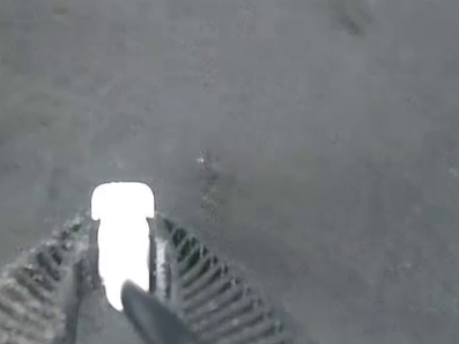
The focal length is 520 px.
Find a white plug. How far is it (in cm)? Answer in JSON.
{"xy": [123, 206], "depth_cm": 12.3}
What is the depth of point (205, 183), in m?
0.176
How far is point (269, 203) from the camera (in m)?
0.178
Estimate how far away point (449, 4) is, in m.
0.181
